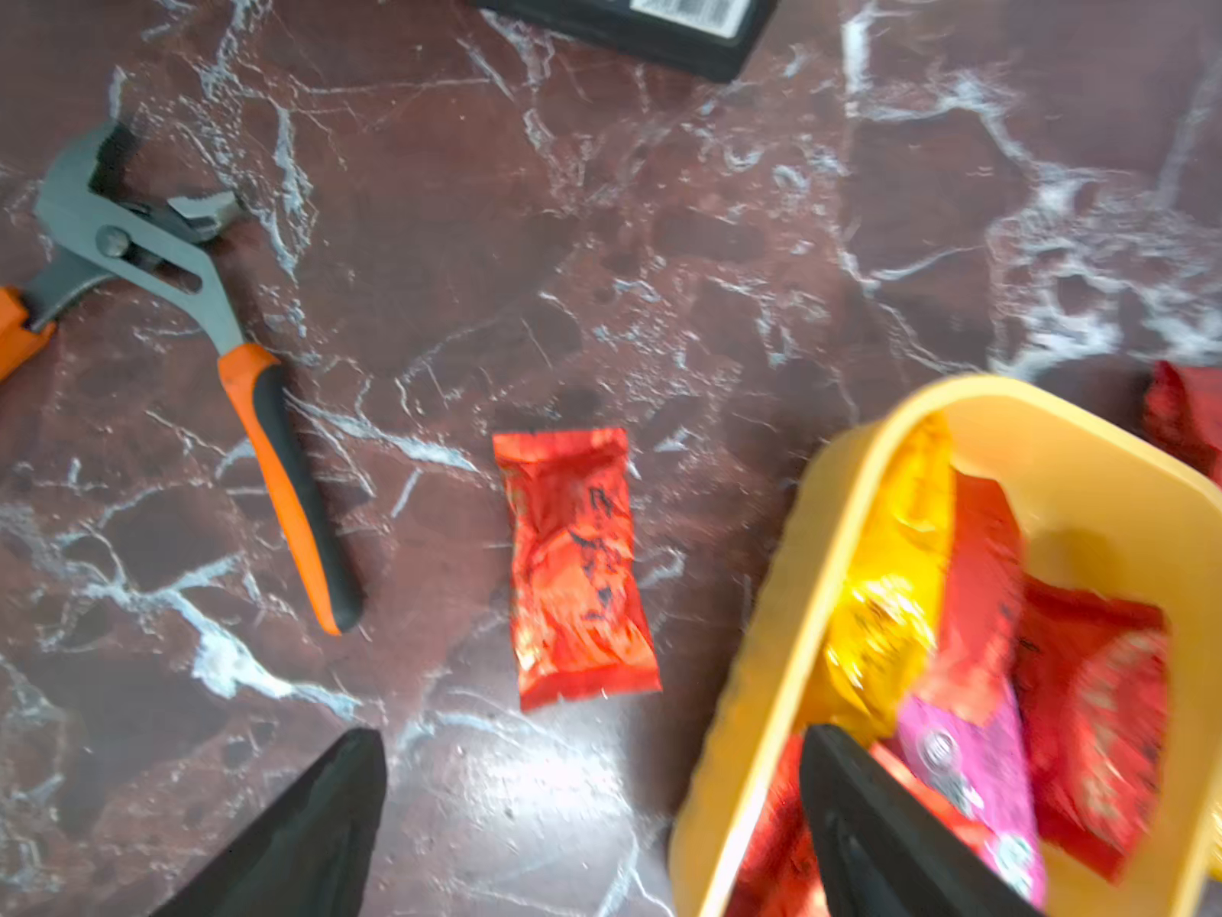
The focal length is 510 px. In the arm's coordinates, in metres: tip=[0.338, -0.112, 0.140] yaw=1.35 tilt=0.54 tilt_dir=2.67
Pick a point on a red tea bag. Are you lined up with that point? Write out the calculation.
Red tea bag: pixel (580, 628)
Where the gripper would land: (553, 618)
Error right in the picture ≈ 0.010 m
Error up in the picture ≈ -0.004 m
Picture right, in the arm's axes = (cos(yaw), sin(yaw)) = (cos(1.35), sin(1.35)) = (0.219, 0.976)
Picture up, in the arm's axes = (-sin(yaw), cos(yaw)) = (-0.976, 0.219)
Move = error right * picture right + error up * picture up = 0.010 * (0.219, 0.976) + (-0.004) * (-0.976, 0.219) = (0.006, 0.009) m
Target = tip + move = (0.338, -0.112) + (0.006, 0.009) = (0.344, -0.103) m
Distance to move = sqrt(0.006^2 + 0.009^2) = 0.011 m
Lined up (within 0.02 m)? 0.011 < 0.02, so yes
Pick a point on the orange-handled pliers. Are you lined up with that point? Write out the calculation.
Orange-handled pliers: pixel (127, 240)
Where the gripper would land: (553, 618)
Error right in the picture ≈ -0.160 m
Error up in the picture ≈ 0.131 m
Picture right, in the arm's axes = (cos(yaw), sin(yaw)) = (cos(1.35), sin(1.35)) = (0.219, 0.976)
Picture up, in the arm's axes = (-sin(yaw), cos(yaw)) = (-0.976, 0.219)
Move = error right * picture right + error up * picture up = -0.160 * (0.219, 0.976) + 0.131 * (-0.976, 0.219) = (-0.163, -0.127) m
Target = tip + move = (0.338, -0.112) + (-0.163, -0.127) = (0.175, -0.239) m
Distance to move = sqrt((-0.163)^2 + (-0.127)^2) = 0.207 m
Lined up (within 0.02 m)? 0.207 >= 0.02, so no
